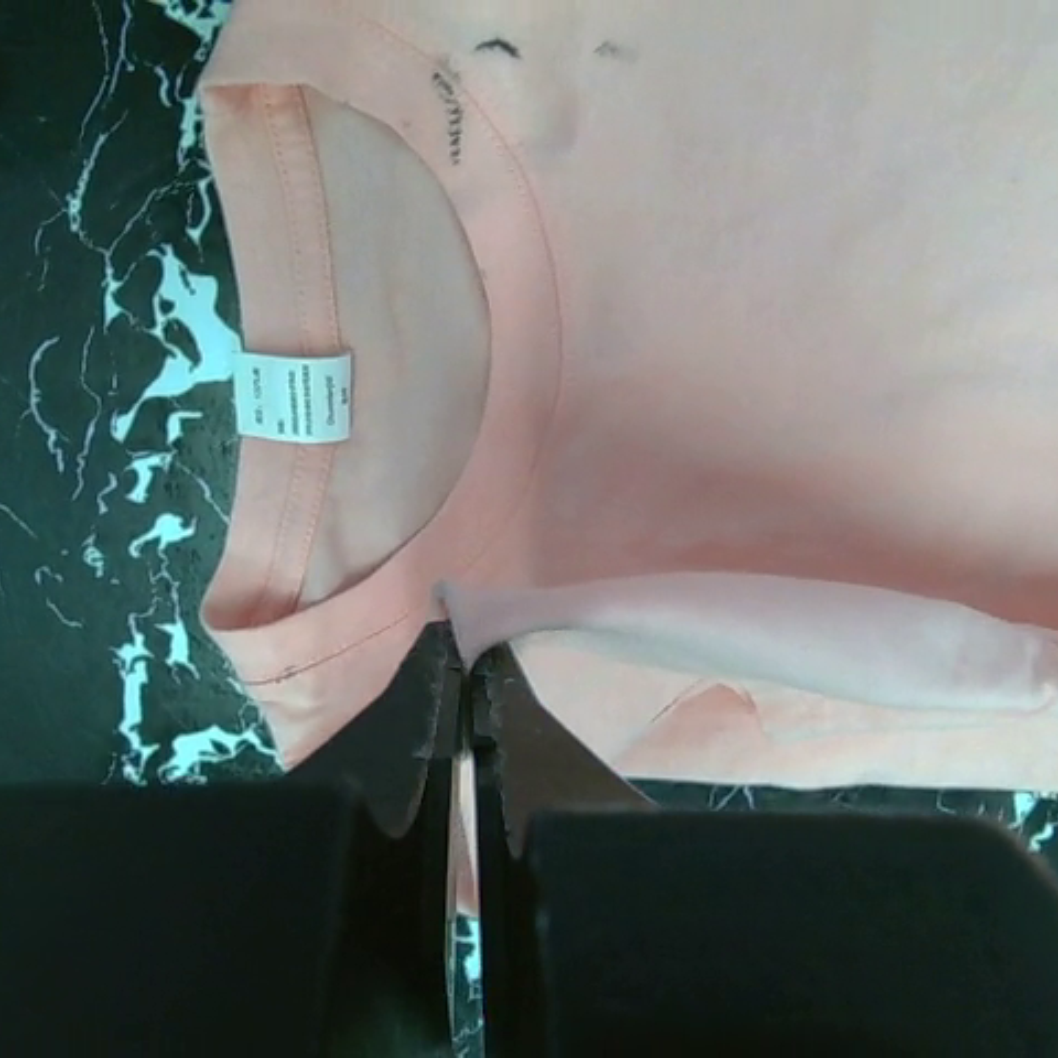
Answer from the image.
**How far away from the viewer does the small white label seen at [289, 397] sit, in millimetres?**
Estimated at 246 mm.

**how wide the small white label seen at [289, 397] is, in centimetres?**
Around 3.2 cm, I'd say.

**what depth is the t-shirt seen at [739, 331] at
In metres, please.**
0.246 m, roughly.

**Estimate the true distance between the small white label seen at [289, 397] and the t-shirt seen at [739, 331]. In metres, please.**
Around 0.130 m, point to point.

